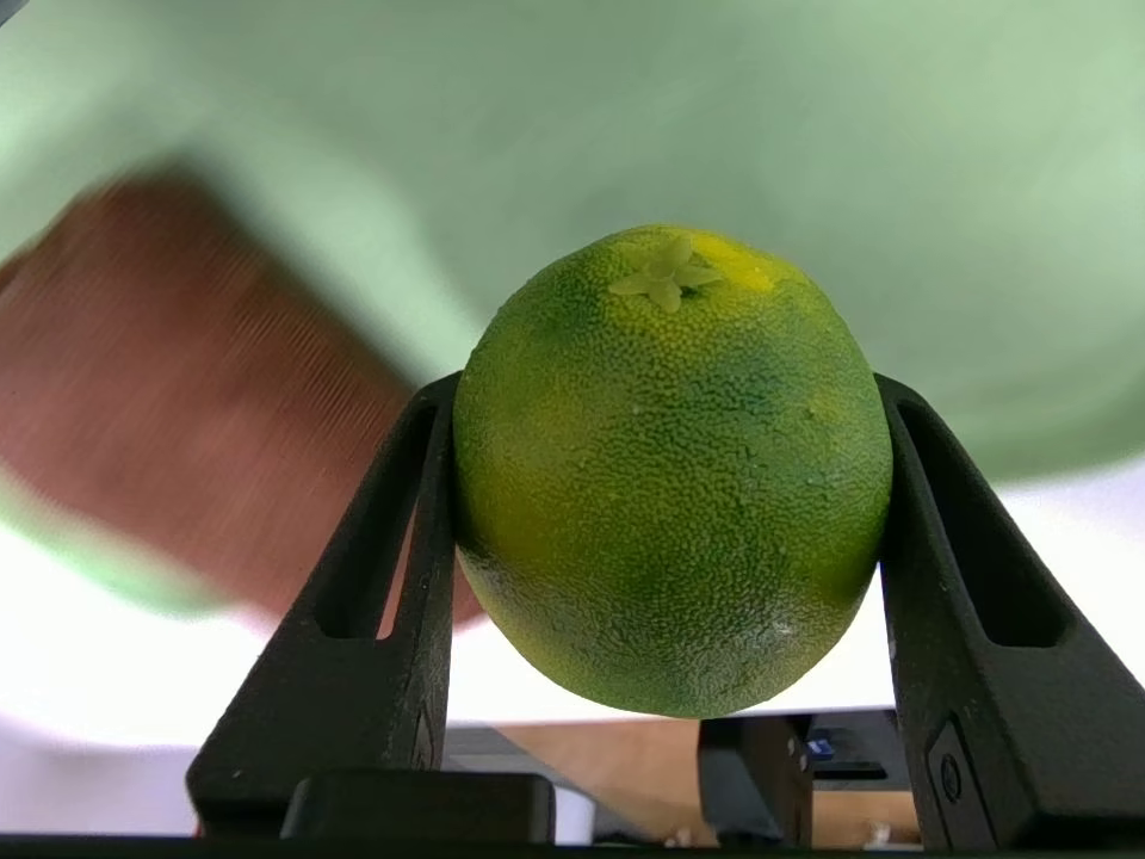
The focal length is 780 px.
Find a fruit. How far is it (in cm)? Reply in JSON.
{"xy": [670, 427], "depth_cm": 9.0}
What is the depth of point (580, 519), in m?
0.092
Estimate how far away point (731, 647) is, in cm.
9.5
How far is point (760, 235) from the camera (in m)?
0.153
